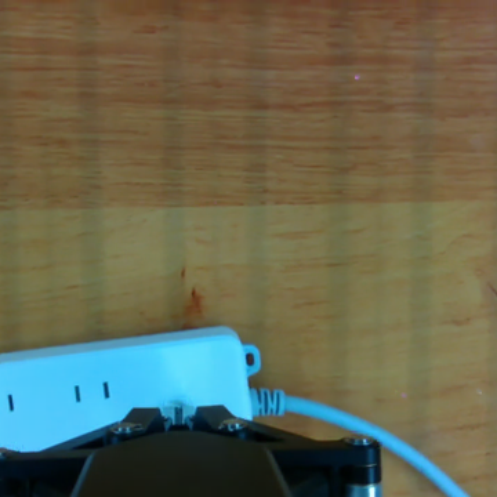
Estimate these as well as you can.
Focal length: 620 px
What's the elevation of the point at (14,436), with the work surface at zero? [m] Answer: 0.028
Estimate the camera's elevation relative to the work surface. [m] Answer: 0.295
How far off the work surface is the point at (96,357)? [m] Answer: 0.026
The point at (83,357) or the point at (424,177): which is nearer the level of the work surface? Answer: point at (424,177)
